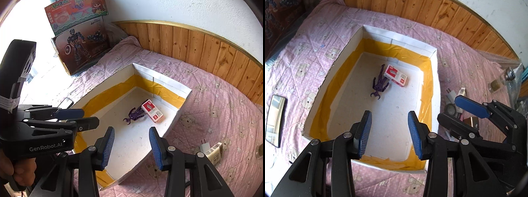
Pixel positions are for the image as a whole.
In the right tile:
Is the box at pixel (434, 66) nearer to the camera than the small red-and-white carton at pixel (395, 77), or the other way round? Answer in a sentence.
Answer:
In the comparison between the small red-and-white carton at pixel (395, 77) and the box at pixel (434, 66), the closer to the camera is the box.
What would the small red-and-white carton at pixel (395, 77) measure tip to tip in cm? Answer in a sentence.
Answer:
The real-world length of the small red-and-white carton at pixel (395, 77) comes to approximately 7.2 centimetres.
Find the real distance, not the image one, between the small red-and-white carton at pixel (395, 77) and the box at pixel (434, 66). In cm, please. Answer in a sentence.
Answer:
The 3D distance between the small red-and-white carton at pixel (395, 77) and the box at pixel (434, 66) comes to 11.7 centimetres.
